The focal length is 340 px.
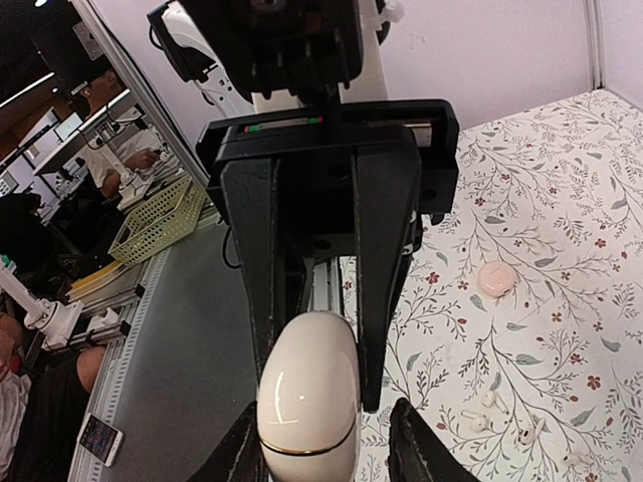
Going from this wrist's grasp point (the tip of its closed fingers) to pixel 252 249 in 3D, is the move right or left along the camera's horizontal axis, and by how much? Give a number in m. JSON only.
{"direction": "left", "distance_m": 0.022}

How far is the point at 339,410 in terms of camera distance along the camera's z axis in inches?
2.58

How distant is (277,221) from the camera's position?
0.348 ft

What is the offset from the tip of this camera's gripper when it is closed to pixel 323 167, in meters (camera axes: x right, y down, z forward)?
(-0.001, -0.077, 0.022)

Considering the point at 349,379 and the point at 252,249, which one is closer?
the point at 349,379

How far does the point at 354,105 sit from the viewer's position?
11.9 cm

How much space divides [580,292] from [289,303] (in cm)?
38.9

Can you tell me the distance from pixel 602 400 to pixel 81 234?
13.580ft

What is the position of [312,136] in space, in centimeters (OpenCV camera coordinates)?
(-0.3, -3.5, 11.2)

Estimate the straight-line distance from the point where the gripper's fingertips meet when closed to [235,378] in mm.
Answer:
429

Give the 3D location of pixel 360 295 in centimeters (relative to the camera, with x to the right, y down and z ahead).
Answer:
(1.1, 1.6, 9.4)

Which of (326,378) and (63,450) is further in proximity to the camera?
(63,450)

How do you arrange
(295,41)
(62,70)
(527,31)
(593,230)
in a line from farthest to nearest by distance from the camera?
(62,70) → (527,31) → (593,230) → (295,41)

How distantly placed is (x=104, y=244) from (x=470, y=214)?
142.7 centimetres

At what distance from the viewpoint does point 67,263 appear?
8.290 feet

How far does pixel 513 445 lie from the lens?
26.2cm

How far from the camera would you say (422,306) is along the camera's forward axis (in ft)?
1.412

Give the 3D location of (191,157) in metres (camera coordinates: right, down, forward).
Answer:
(-0.308, -0.193, 0.753)

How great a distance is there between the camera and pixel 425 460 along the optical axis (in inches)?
2.43

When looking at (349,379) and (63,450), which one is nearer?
(349,379)

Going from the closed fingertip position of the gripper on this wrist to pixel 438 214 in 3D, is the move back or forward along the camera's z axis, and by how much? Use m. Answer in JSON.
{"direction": "forward", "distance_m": 0.059}

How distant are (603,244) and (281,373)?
1.581 ft

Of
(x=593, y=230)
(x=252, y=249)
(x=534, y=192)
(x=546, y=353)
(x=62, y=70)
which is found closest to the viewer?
(x=252, y=249)

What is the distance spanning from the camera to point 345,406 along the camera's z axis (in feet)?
0.220

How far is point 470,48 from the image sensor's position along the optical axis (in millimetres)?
603

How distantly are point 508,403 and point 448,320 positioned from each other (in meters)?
0.132

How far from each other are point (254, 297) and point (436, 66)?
71.0 cm
